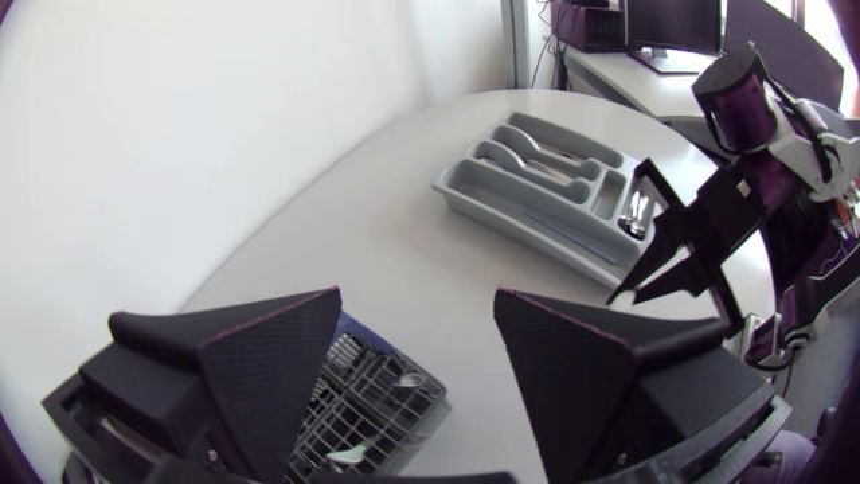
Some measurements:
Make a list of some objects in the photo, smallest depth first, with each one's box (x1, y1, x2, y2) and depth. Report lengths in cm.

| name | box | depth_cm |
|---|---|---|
| gray dishwasher cutlery basket | [284, 313, 450, 484] | 23.3 |
| metal spoon | [394, 372, 427, 389] | 23.4 |
| gray cutlery tray | [433, 112, 652, 288] | 49.1 |

